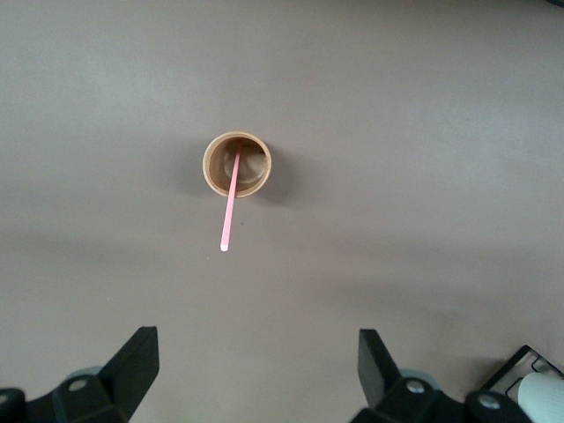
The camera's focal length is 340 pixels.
Report the point-to-point distance between the chopstick at (228, 212) and the tan-brown cup at (253, 168). [centimeters]
16.3

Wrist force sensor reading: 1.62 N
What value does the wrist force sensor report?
The wrist force sensor reports a value of 1.62 N.

From the camera's point of view, is the chopstick at (228, 212) more than 20 centimeters away? Write 1 for yes and 0 for no.
1

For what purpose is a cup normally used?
Holding drinks

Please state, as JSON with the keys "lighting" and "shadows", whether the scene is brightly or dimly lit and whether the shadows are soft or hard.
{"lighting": "dim", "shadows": "soft"}

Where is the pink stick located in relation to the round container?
The pink stick is partly inside the round container, leaning against its rim.

